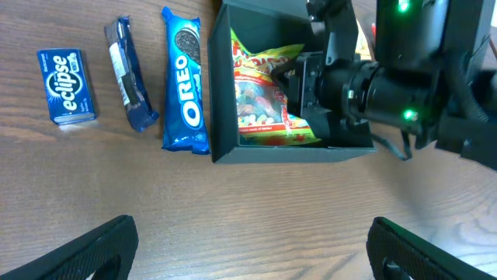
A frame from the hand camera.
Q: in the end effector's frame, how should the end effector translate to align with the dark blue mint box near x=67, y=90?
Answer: 18.7cm to the left, 0.5cm up
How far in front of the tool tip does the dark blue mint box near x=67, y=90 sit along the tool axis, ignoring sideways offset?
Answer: 18.2cm
